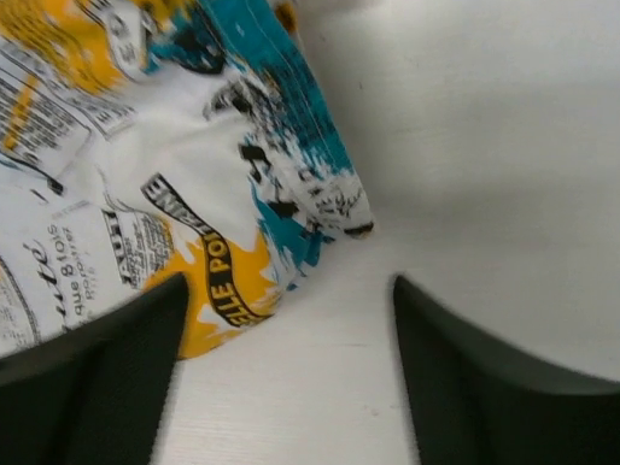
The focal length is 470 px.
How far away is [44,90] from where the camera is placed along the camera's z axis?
0.214 metres

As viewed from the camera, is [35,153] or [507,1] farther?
[35,153]

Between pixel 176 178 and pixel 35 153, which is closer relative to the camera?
pixel 176 178

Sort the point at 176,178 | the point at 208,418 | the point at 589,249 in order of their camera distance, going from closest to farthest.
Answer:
the point at 176,178 → the point at 589,249 → the point at 208,418

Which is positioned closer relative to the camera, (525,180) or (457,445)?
(457,445)

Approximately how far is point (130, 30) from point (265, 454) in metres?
0.319

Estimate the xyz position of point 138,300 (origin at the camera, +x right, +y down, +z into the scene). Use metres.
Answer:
(-0.042, 0.017, 0.116)

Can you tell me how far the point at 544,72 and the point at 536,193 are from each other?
0.056 m

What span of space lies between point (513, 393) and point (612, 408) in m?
0.018

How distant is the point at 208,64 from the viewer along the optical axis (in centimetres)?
18.1

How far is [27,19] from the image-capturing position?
0.185 metres

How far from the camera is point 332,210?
19.5cm

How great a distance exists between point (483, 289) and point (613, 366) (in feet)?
0.267

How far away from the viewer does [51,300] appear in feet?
1.041

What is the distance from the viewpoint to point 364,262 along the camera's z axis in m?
0.269

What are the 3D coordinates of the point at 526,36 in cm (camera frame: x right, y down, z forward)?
(9.2, -8.3, 19.9)

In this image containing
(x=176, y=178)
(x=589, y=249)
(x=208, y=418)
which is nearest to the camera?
(x=176, y=178)

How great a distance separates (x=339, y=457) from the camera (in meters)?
0.347

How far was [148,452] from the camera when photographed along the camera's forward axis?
0.369ft

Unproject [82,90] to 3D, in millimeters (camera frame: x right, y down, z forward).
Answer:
(-102, -63, 209)

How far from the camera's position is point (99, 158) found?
241 millimetres

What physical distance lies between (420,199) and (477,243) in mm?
38

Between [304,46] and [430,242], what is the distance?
4.70 inches
